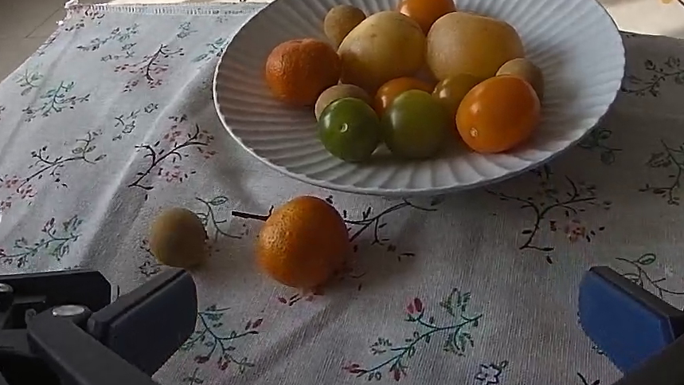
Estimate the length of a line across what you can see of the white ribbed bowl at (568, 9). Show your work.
Actual span ≈ 20.1 cm
Opposite edges: (214, 106), (623, 46)
Span in pixels = √((623 − 214)² + (106 − 46)²) = 413 px
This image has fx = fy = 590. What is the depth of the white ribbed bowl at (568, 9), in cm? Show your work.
Distance = focal length × actual span / span in pixels = 590 × 20.1 / 413 = 28.7 cm
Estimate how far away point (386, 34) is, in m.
0.293
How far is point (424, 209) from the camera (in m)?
0.252
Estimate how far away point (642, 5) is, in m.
1.003
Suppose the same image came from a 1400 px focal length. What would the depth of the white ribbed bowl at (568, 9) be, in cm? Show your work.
Distance = focal length × actual span / span in pixels = 1400 × 20.1 / 413 = 68.1 cm
